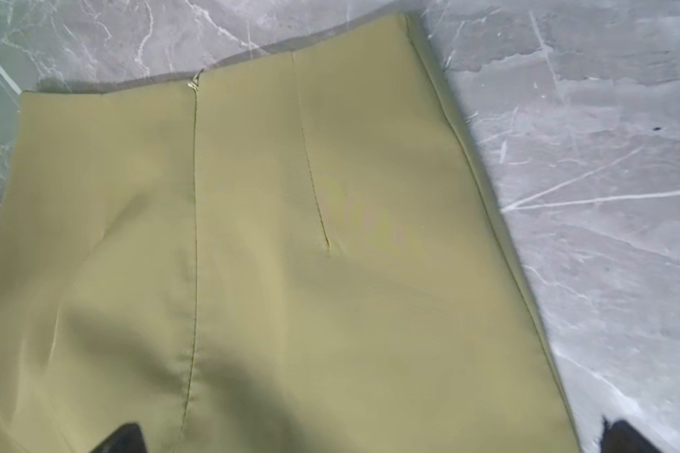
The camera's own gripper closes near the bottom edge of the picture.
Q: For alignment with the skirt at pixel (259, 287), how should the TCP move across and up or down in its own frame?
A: 6.7 centimetres to the left, then 9.3 centimetres down.
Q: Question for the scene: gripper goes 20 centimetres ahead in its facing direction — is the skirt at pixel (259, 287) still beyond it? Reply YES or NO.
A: NO.
